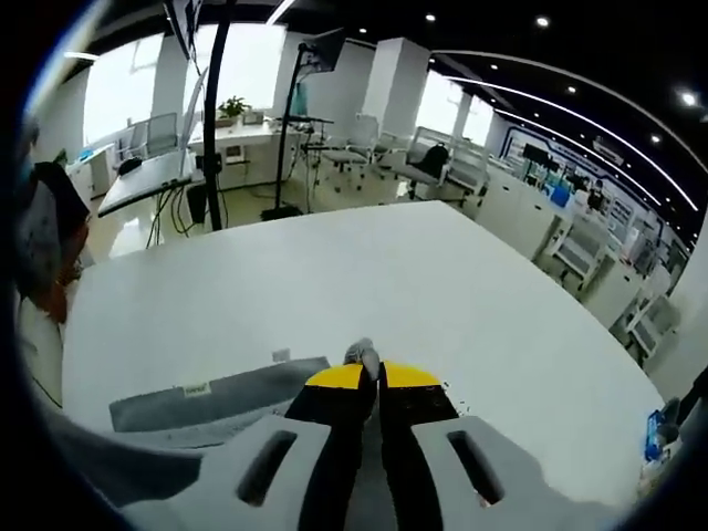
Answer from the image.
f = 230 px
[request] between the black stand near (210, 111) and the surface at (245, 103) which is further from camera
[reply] surface at (245, 103)
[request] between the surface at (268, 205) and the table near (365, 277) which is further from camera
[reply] surface at (268, 205)
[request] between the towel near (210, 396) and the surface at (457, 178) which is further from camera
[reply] surface at (457, 178)
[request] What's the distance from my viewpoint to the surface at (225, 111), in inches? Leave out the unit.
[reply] 79.9
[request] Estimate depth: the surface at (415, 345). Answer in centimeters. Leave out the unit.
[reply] 32.7
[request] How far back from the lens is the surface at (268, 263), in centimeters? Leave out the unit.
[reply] 40.6
